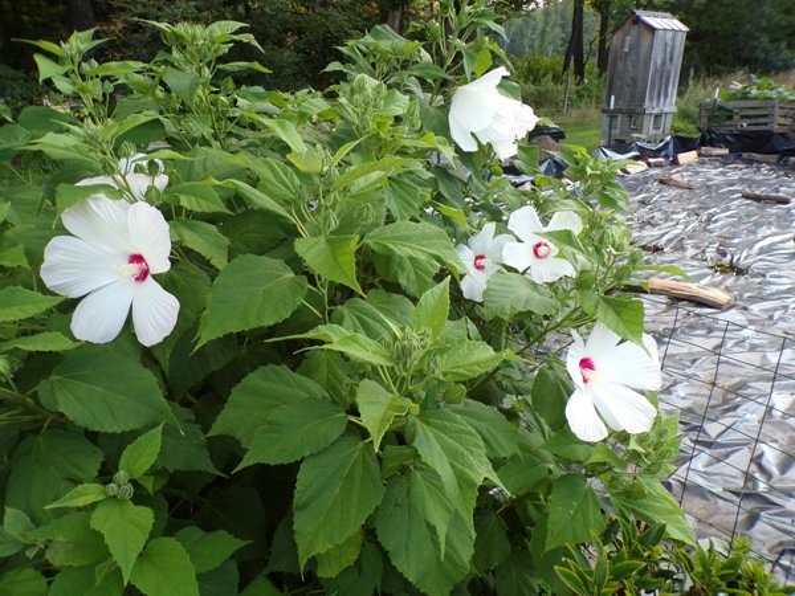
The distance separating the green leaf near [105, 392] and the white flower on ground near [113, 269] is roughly 143 mm.
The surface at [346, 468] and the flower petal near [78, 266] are 381 mm apart.
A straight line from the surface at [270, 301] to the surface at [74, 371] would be 232 mm long.
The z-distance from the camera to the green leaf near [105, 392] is 939 mm.
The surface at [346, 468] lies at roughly 951 mm from the camera.
